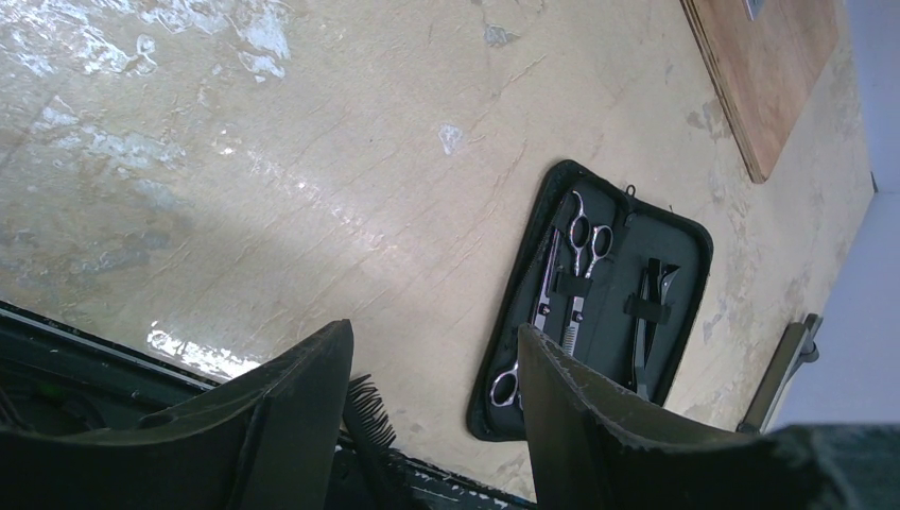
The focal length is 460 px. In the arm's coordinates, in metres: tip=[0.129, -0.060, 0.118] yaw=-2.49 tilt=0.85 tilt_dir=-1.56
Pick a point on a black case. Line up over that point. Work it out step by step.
Black case: at (654, 234)
Where the gripper would land: (317, 269)
Gap right in the image ≈ 0.284 m
Gap up in the image ≈ 0.001 m
Image right, in the arm's axes = (cos(yaw), sin(yaw)) = (cos(-2.49), sin(-2.49)) = (-0.795, -0.606)
Image up, in the arm's axes = (-sin(yaw), cos(yaw)) = (0.606, -0.795)
Move = gap right · image right + gap up · image up = 0.284 · (-0.795, -0.606) + 0.001 · (0.606, -0.795) = (-0.225, -0.173) m
New position = tip + move = (0.129, -0.060) + (-0.225, -0.173) = (-0.096, -0.233) m
Length of the move = √((-0.225)² + (-0.173)²) = 0.284 m
Lined up before the move (within 0.02 m)? 0.284 ≥ 0.02, so no
